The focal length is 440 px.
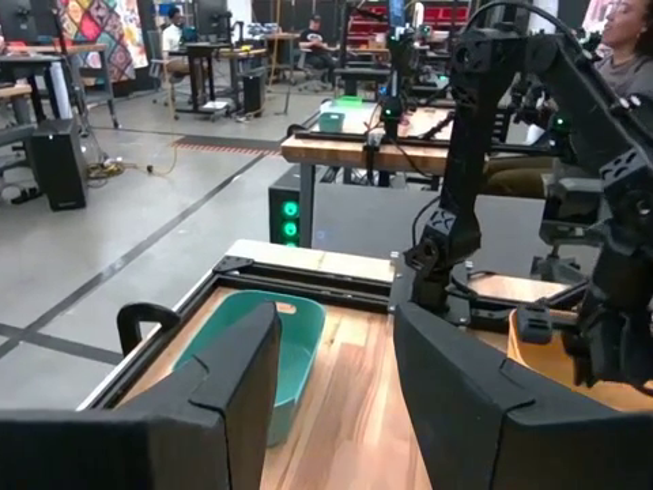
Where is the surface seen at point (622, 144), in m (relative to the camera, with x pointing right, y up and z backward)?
(0.291, 0.098, -0.447)

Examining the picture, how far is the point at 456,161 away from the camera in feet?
2.024

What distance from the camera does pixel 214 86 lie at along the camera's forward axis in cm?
634.7

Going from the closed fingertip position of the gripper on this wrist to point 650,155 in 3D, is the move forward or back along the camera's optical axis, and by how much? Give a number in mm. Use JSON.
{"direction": "forward", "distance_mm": 332}

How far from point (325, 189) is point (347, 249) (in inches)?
9.90

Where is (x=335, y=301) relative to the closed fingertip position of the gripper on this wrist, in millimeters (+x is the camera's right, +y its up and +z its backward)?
(10, -76, -641)

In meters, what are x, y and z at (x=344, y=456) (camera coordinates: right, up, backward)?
(0.020, -0.235, -0.487)

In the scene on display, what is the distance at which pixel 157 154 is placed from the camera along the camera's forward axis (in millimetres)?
4693

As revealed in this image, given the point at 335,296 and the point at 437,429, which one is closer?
the point at 437,429

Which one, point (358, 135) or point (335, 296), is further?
point (358, 135)

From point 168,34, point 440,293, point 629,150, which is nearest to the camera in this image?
point 629,150

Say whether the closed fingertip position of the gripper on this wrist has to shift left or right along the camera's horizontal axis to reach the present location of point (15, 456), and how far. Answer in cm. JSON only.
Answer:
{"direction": "left", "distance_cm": 2.9}

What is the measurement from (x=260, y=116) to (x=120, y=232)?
3.734 metres

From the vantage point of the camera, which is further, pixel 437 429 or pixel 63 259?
pixel 63 259

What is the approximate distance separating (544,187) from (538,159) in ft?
0.388

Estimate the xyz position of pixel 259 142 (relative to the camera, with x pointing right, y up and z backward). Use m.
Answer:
(-0.812, 1.230, -5.253)

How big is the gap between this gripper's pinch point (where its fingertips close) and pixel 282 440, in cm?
43.9

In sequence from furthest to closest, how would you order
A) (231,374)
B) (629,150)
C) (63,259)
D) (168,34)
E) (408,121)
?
(168,34)
(63,259)
(408,121)
(629,150)
(231,374)

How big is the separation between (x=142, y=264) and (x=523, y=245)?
2.079 m

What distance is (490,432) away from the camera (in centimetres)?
6.4

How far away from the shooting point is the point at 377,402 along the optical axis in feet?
1.842

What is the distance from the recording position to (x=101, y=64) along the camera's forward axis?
5.408 m

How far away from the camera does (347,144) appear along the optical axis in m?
1.788

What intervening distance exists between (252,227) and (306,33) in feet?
12.185

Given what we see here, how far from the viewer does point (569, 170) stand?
6.005 ft

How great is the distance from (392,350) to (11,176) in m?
4.260

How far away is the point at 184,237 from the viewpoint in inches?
116.31
